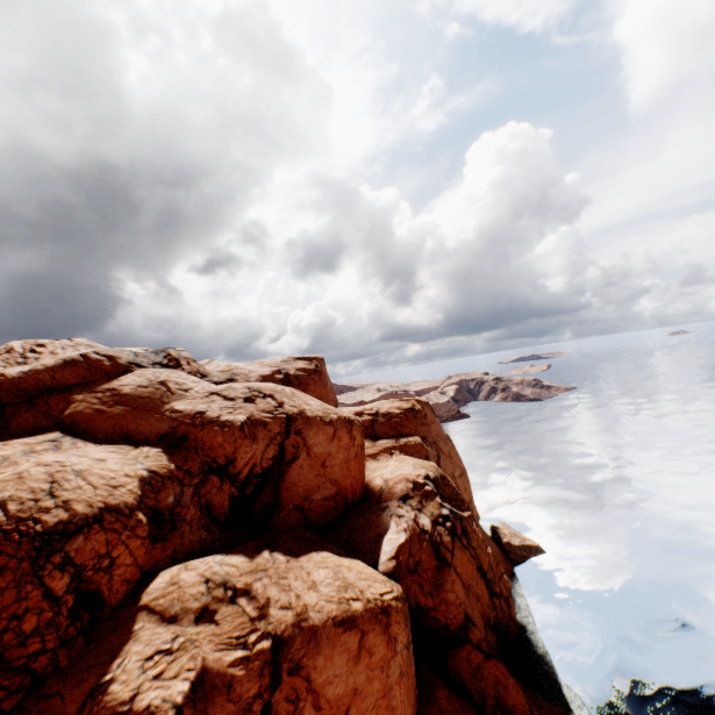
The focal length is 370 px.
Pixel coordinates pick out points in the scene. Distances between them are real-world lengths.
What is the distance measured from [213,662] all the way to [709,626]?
132 feet

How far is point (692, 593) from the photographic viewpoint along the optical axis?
35535 mm

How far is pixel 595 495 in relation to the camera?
5755cm

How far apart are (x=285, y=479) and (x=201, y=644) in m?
14.0

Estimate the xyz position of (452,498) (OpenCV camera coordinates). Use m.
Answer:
(8.84, 13.23, 34.93)

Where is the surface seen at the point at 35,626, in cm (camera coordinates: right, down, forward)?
(-1246, 1042, 1426)

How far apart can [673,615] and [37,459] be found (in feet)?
164

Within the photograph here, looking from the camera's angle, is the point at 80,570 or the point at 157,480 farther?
the point at 157,480

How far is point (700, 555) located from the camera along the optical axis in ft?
133

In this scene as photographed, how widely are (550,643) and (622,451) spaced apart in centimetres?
5414

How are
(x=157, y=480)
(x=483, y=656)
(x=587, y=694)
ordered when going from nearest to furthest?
(x=157, y=480)
(x=483, y=656)
(x=587, y=694)

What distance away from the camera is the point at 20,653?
1396 centimetres

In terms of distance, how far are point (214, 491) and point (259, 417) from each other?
6075 mm

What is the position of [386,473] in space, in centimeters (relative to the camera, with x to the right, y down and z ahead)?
(274, 1127, 3582)

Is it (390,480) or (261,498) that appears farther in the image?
(390,480)

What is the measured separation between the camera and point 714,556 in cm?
4006

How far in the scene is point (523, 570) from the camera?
42891 millimetres

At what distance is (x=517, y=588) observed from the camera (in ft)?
131

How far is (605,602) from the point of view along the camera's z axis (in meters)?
36.1

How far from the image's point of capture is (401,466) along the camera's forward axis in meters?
36.2

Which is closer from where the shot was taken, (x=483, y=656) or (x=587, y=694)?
(x=483, y=656)

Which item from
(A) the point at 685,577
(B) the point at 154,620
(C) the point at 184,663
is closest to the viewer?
(C) the point at 184,663

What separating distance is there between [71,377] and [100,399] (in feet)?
12.0
